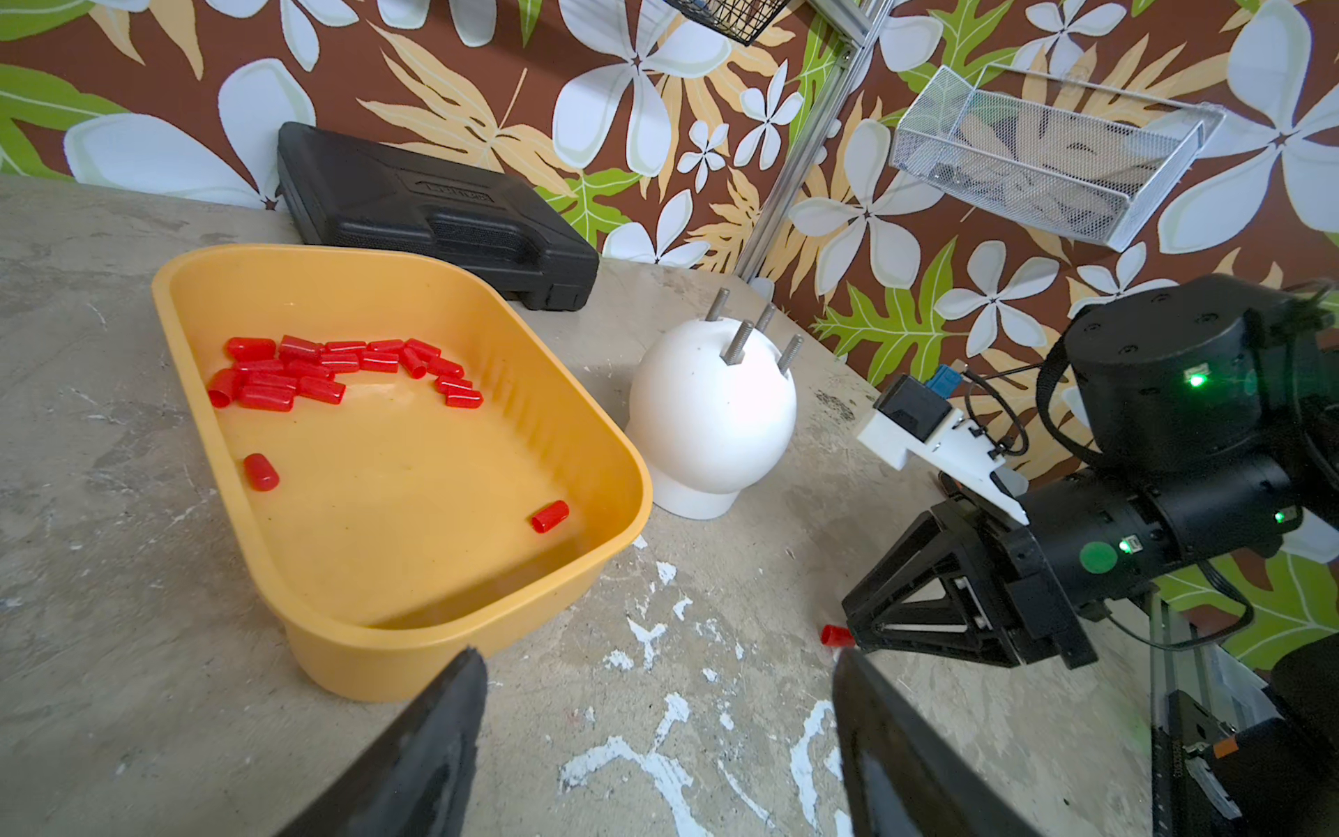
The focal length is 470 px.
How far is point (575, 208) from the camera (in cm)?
63.5
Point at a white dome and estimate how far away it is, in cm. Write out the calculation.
Pixel: (706, 427)
Opposite edges: (654, 342), (773, 467)
Apparent span = sqrt((773 - 654)^2 + (467 - 342)^2) = 173 px
Physical span ≈ 11.0 cm
Distance = focal length * physical span / apparent span = 470 * 11.0 / 173 = 29.9 cm
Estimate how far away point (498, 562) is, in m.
0.245
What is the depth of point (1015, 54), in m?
0.613
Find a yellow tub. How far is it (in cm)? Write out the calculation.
Pixel: (218, 254)
Opposite edges: (227, 515), (543, 342)
Apparent span = sqrt((543 - 227)^2 + (515 - 342)^2) = 360 px
Physical span ≈ 17.3 cm
Distance = focal length * physical span / apparent span = 470 * 17.3 / 360 = 22.6 cm
